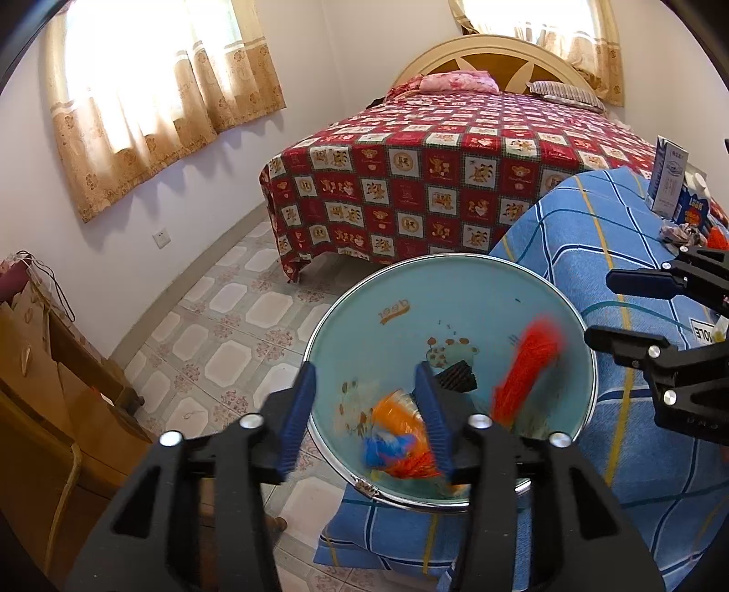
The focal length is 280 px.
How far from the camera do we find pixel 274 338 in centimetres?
103.3

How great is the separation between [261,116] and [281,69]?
53.3 centimetres

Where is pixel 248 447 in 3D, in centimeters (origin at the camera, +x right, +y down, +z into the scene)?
(-3.1, 4.0, 6.3)

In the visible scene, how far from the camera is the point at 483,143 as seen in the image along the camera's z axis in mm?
540

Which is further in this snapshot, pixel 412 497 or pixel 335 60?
pixel 335 60

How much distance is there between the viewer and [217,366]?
3.203 ft

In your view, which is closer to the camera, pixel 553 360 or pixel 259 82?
pixel 553 360

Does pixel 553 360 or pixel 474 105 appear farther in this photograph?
pixel 474 105

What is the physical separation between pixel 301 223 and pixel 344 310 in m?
0.799

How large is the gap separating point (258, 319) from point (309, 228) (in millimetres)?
444

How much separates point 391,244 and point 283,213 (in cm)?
40.7

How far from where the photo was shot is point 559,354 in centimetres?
18.8

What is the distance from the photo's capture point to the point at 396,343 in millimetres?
309

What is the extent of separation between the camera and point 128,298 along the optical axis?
1.056m

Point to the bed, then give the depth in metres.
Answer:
[456,173], 0.615 metres

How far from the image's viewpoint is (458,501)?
11.1cm

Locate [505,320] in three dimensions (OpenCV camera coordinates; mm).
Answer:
(146, 21, 264)

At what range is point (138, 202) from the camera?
99.6 centimetres
